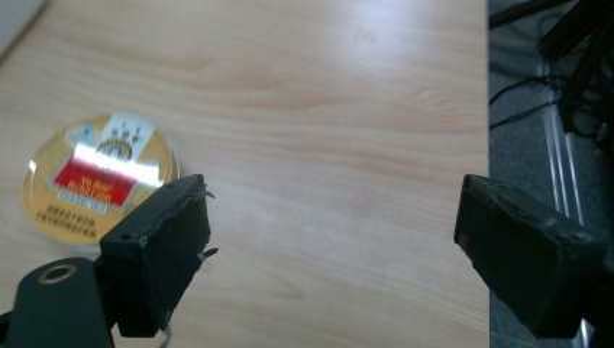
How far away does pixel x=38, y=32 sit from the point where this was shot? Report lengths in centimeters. The camera is 21.3 centimeters from pixel x=38, y=32.
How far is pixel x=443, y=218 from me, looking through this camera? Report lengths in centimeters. Estimated at 18.6 centimeters.
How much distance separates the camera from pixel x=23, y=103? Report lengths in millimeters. I'd estimate 189 millimeters.
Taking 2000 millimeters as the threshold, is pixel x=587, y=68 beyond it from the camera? no
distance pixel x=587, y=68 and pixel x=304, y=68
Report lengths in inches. Looks like 48.0 inches.
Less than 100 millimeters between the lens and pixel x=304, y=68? no
